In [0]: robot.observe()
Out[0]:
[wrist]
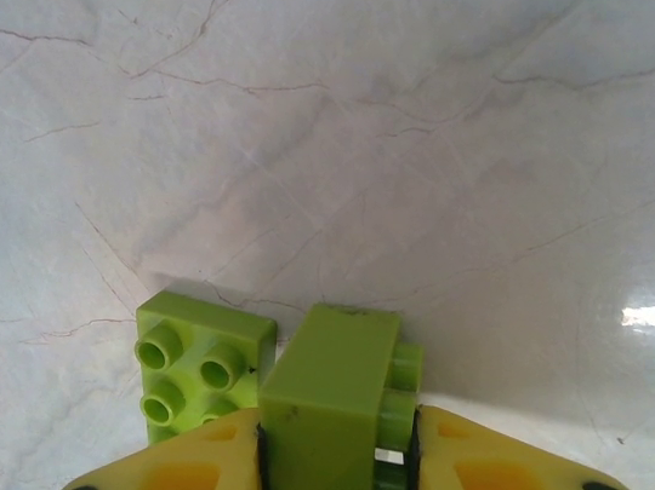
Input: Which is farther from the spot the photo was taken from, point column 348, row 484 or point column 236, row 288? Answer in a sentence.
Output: Point column 236, row 288 sits farther back.
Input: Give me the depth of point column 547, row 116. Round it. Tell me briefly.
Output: Estimated at 8 centimetres.
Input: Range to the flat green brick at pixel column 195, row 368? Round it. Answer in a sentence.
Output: It's about 11 centimetres away.
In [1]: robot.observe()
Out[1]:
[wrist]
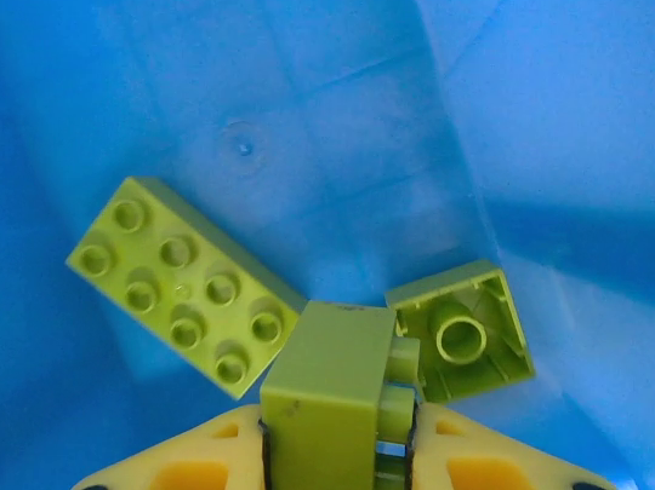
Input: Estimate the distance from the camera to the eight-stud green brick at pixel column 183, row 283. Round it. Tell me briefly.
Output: Approximately 13 centimetres.
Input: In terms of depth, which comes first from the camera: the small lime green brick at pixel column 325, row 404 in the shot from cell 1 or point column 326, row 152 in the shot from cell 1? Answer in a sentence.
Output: It's the small lime green brick at pixel column 325, row 404 in the shot from cell 1.
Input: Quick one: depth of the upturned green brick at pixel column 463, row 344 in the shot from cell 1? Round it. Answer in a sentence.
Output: It's roughly 13 centimetres from the lens.
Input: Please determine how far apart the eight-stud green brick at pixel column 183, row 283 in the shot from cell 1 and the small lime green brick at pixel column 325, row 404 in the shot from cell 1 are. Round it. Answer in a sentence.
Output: It comes to 7 centimetres.
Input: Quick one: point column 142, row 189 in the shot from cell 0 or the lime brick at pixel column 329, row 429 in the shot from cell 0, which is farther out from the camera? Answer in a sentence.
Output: Point column 142, row 189 in the shot from cell 0 is further.
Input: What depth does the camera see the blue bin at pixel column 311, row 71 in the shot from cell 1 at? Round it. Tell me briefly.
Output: Roughly 14 centimetres.
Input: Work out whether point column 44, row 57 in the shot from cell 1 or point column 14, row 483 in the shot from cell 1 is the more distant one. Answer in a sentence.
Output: Point column 44, row 57 in the shot from cell 1 lies farther out.
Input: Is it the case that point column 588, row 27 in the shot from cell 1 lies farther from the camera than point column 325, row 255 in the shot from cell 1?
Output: nope
